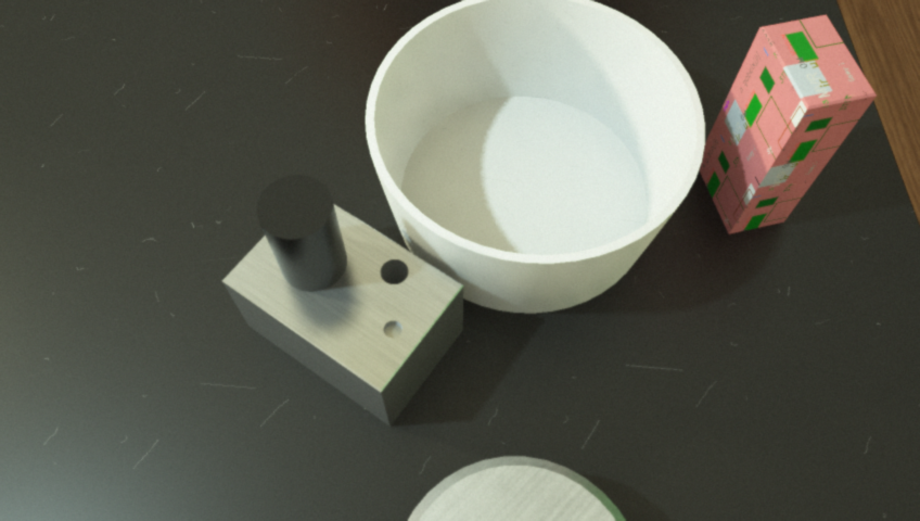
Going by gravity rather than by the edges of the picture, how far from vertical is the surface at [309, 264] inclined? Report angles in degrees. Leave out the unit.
0
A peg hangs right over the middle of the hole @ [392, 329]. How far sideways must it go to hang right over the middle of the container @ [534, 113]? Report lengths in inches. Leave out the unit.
4.0
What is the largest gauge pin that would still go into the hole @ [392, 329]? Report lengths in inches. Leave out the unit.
0.3
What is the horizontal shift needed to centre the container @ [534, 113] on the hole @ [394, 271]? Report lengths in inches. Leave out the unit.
3.2
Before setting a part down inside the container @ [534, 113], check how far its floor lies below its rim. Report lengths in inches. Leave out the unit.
2.3
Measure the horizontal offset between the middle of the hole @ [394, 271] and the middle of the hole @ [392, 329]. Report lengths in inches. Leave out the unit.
0.9
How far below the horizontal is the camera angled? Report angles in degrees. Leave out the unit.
62
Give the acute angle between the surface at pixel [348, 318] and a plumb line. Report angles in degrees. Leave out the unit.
90
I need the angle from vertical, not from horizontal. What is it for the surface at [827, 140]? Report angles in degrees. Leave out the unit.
0
